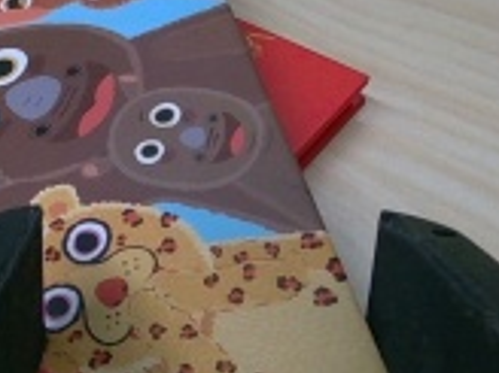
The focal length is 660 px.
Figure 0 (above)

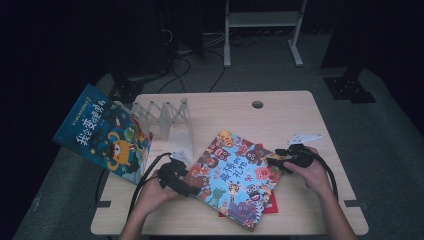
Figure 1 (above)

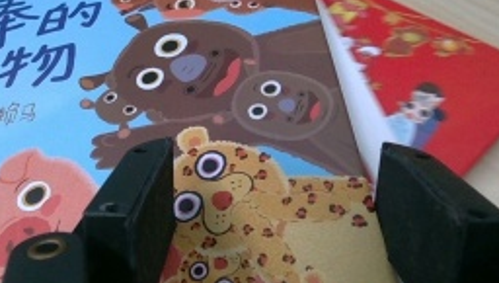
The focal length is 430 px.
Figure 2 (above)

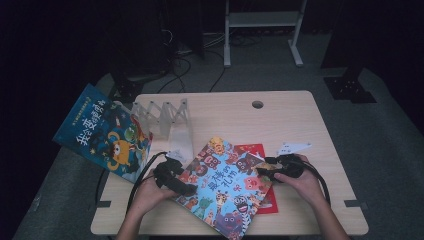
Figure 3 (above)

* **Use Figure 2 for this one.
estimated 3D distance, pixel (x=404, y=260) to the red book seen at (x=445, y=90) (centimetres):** 8.7
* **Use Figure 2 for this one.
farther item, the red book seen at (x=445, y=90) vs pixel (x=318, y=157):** red book seen at (x=445, y=90)
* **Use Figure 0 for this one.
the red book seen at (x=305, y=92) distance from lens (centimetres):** 15.8
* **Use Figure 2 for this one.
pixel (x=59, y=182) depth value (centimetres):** 11.5
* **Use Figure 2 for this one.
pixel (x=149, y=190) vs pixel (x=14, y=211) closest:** pixel (x=149, y=190)
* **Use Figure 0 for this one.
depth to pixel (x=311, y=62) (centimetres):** 16.3
